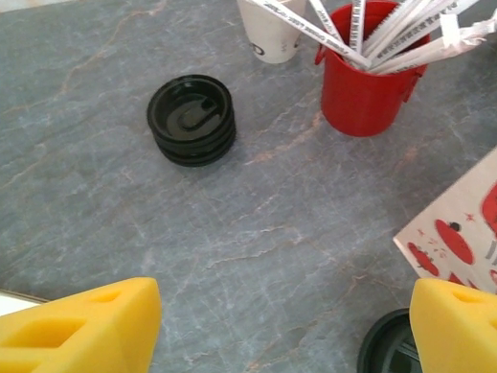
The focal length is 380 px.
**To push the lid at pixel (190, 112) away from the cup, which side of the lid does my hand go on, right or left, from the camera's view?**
right

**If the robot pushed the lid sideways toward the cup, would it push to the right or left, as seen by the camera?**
right

